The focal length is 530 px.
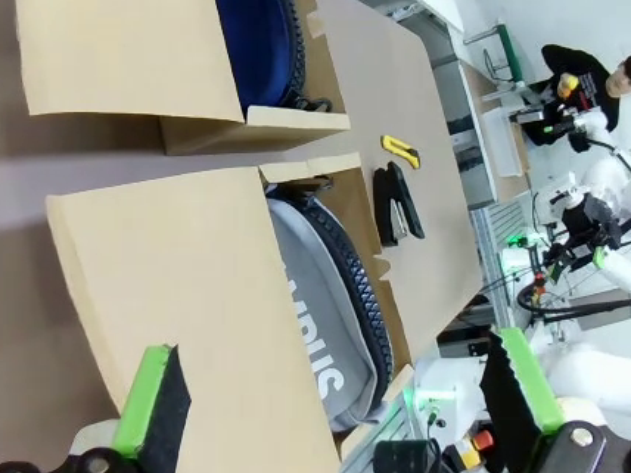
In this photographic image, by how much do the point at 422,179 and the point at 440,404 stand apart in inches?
18.05

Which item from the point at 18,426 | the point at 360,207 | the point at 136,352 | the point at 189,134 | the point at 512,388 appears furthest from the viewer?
the point at 360,207

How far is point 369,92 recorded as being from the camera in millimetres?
820

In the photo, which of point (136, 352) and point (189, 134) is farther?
point (189, 134)

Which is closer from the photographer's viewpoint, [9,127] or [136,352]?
[136,352]

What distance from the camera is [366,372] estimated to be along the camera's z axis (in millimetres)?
430

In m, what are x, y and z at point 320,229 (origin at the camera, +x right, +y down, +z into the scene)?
(0.004, -0.006, 0.420)

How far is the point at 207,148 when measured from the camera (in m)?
0.442

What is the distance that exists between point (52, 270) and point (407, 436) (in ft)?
2.861

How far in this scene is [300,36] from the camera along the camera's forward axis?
1.543 ft

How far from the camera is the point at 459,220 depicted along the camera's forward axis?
1.105 metres

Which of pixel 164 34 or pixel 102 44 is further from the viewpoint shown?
pixel 164 34

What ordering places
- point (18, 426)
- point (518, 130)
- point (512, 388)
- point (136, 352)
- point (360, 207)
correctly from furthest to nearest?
point (518, 130) → point (360, 207) → point (18, 426) → point (136, 352) → point (512, 388)

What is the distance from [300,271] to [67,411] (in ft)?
0.663

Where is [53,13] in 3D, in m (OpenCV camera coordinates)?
(-0.132, -0.111, 0.231)

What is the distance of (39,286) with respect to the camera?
312 millimetres

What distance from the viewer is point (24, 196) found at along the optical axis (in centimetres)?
31.2

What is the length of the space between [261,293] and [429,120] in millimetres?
819

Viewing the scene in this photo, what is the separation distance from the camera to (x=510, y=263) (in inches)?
86.68

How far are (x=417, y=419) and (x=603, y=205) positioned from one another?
55.4cm

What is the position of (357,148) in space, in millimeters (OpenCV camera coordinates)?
(59, -124, 745)

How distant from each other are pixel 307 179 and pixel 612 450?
390 millimetres

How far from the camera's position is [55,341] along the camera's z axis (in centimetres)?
31.4
